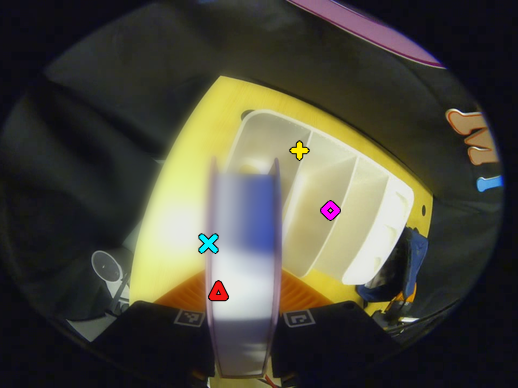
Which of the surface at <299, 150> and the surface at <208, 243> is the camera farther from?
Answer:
surface at <299, 150>
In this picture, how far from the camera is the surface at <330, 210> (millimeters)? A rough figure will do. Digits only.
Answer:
265
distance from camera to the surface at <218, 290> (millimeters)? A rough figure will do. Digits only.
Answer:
76
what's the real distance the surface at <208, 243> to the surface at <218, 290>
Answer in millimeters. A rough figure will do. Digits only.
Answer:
30
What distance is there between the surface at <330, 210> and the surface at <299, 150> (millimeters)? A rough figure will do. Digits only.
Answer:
120
